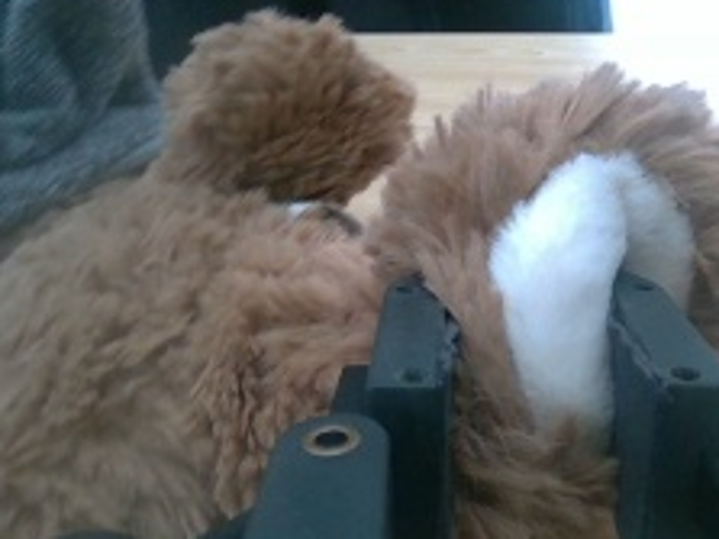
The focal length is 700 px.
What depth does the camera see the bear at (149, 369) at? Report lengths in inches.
5.1 inches
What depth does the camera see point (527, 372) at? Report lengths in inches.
3.5 inches
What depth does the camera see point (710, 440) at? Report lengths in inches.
2.8 inches
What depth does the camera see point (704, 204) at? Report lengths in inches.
3.8 inches
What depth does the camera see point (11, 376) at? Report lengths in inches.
5.1 inches
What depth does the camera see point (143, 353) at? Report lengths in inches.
5.1 inches
